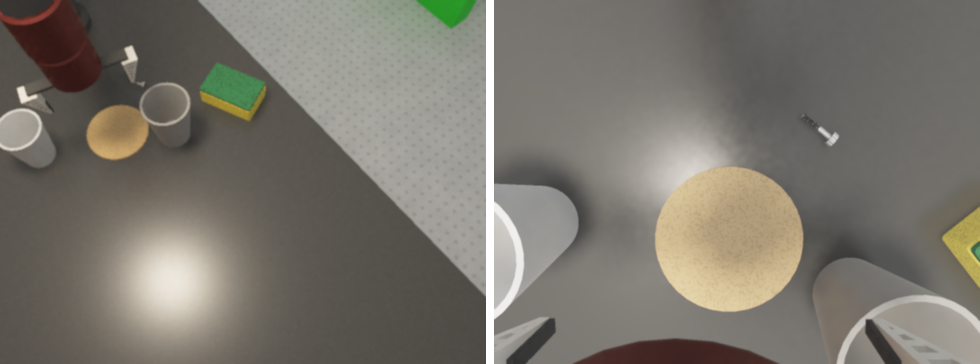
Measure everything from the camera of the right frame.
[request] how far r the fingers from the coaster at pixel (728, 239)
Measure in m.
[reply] roughly 0.107 m
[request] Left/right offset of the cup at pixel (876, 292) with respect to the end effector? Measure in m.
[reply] 0.075 m to the right, approximately.
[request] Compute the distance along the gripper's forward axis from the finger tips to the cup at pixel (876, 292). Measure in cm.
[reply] Looks like 4.0 cm.
